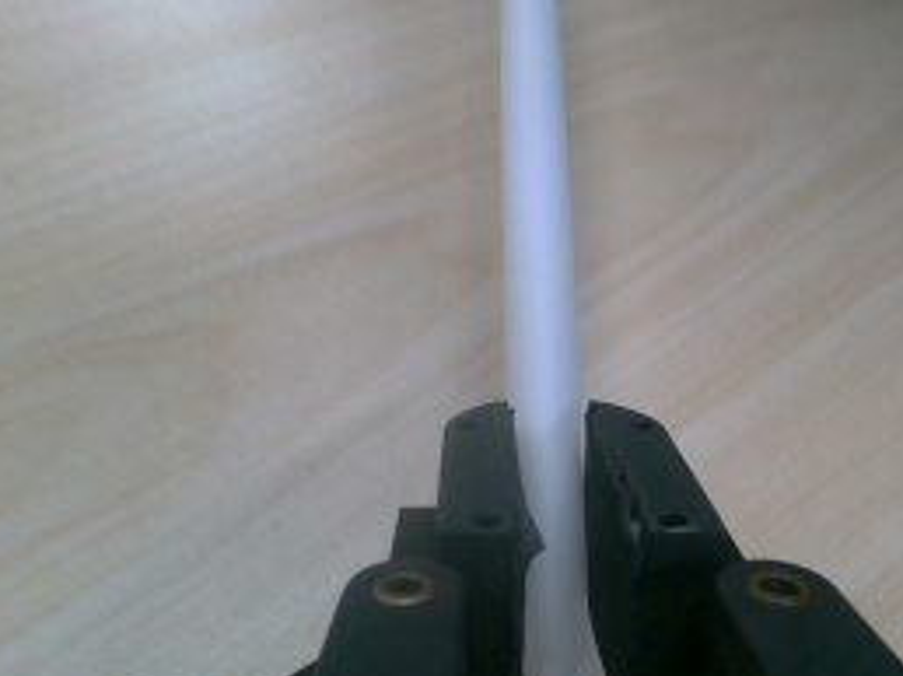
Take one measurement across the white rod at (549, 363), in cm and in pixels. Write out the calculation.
Real span ≈ 1.1 cm
Endpoints: (507, 366), (574, 362)
Span in pixels = √((574 - 507)² + (366 - 362)²) = 67 px
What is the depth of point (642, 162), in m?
0.181
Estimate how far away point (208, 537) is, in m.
0.126
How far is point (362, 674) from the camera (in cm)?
6.1
